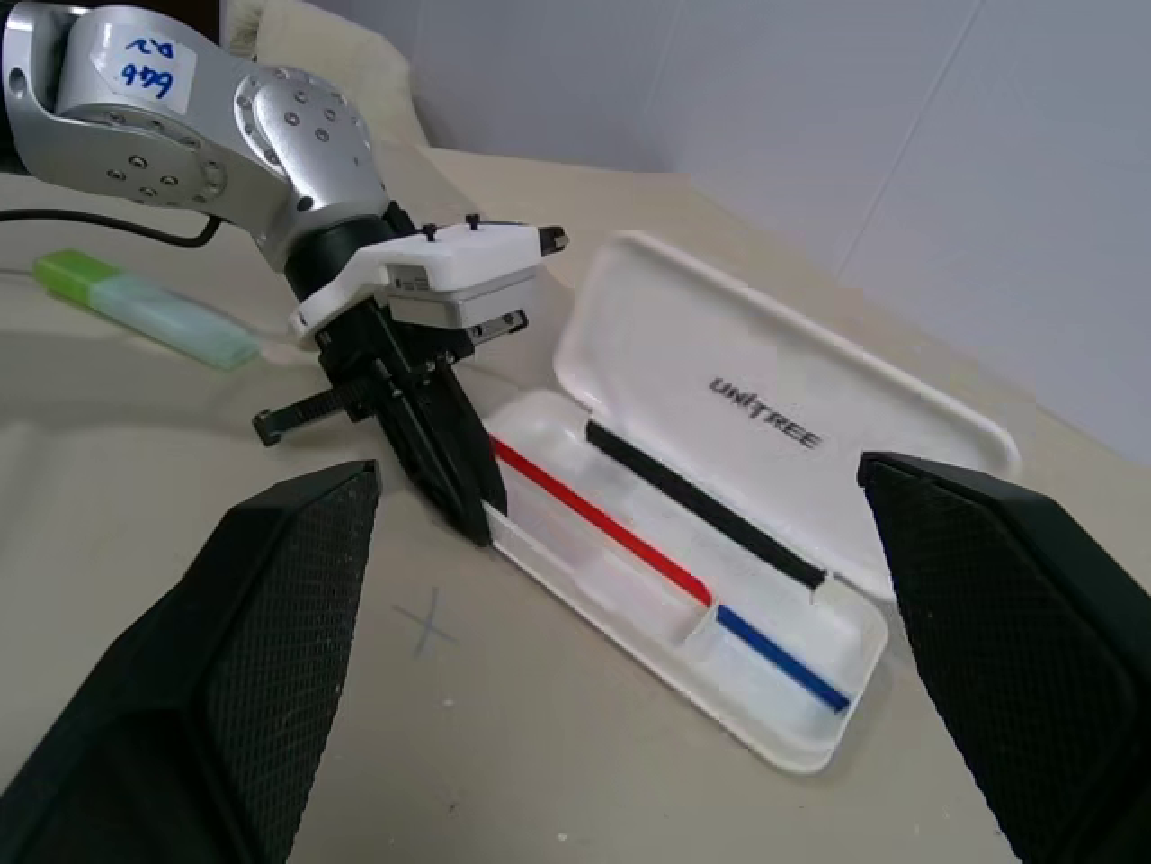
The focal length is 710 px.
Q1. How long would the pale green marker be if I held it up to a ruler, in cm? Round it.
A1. 11

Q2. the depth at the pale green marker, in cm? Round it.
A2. 34

